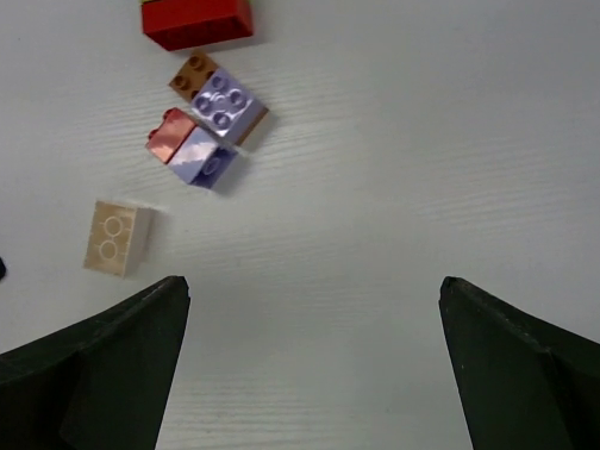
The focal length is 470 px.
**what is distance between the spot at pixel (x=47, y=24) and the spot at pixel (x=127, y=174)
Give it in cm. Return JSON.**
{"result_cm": 13.2}

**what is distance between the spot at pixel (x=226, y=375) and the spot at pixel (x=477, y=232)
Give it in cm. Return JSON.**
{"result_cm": 18.2}

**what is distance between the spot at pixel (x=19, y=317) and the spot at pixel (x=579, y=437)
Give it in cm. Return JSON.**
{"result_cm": 37.2}

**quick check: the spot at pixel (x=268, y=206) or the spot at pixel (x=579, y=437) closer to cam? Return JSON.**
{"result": "spot at pixel (x=579, y=437)"}

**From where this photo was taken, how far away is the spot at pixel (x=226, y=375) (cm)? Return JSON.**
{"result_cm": 30.8}

